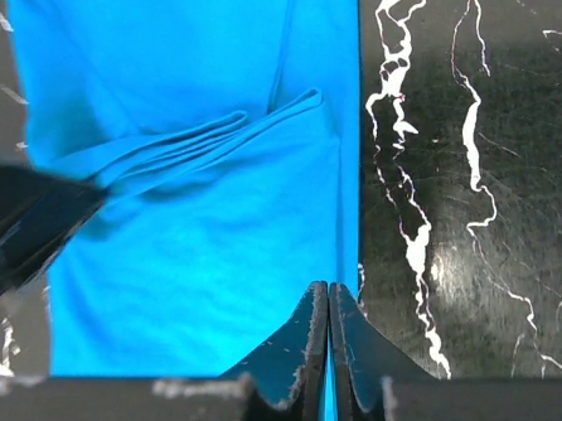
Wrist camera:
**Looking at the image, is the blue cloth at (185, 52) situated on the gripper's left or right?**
left

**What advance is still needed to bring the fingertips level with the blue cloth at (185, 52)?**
17.9 centimetres

